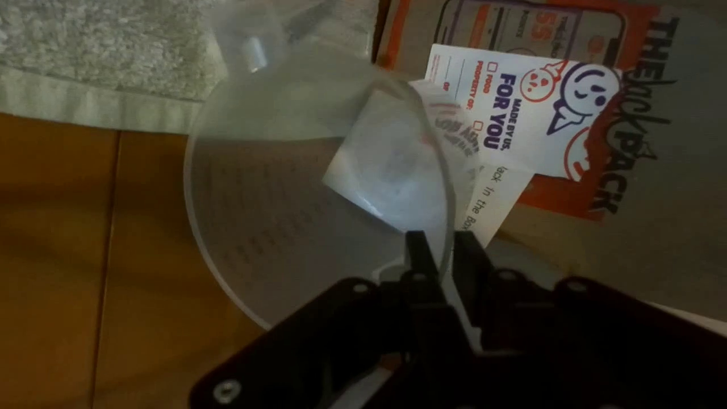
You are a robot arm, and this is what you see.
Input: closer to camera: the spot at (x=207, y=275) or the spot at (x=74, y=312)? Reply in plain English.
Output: Out of the spot at (x=207, y=275) and the spot at (x=74, y=312), closest to the camera is the spot at (x=74, y=312).
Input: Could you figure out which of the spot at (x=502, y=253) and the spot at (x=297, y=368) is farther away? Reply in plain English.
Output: In this photo, of the spot at (x=502, y=253) and the spot at (x=297, y=368), the more distant one is the spot at (x=502, y=253).
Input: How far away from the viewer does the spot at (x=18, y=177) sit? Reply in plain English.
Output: The spot at (x=18, y=177) appears at a camera distance of 13.2 cm.
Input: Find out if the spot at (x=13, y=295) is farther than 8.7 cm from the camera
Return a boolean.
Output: True
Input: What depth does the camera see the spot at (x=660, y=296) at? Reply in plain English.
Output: Looking through the camera, the spot at (x=660, y=296) is about 25.6 cm away.
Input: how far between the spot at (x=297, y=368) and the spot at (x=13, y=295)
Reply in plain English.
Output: The spot at (x=13, y=295) lies at a distance from the spot at (x=297, y=368) of about 11.3 cm.
